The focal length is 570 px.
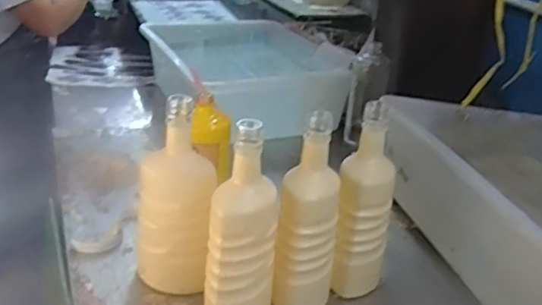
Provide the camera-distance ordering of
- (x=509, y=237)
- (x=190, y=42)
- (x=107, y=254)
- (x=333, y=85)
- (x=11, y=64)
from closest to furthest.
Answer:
(x=509, y=237), (x=107, y=254), (x=333, y=85), (x=190, y=42), (x=11, y=64)

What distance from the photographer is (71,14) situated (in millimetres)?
1676

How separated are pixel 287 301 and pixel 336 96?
0.576 metres

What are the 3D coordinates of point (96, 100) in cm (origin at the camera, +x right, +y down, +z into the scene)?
(-41.5, -12.4, 136.5)

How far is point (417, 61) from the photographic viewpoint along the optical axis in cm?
107.1

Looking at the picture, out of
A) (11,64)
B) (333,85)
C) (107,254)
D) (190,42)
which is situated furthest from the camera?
(11,64)

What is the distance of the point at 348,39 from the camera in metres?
1.621

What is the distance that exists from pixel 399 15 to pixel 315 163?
488mm

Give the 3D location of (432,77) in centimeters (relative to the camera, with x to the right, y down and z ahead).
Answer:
(30.5, -14.2, 108.4)

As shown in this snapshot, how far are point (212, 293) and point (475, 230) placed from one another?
340 millimetres

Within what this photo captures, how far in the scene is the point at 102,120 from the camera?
1.249m

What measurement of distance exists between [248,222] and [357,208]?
152 millimetres

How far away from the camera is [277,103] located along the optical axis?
113.5 centimetres

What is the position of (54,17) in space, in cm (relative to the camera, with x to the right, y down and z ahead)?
(-63.5, -39.7, 167.8)

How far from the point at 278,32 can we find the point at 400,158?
27.47 inches

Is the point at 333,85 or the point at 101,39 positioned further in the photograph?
the point at 101,39

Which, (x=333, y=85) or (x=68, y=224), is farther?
(x=333, y=85)

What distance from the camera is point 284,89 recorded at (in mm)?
1131

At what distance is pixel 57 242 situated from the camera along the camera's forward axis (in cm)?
77.6

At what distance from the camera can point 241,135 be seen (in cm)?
61.3

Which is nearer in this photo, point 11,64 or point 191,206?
point 191,206

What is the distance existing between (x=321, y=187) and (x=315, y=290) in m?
0.140

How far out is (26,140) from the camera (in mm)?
1850
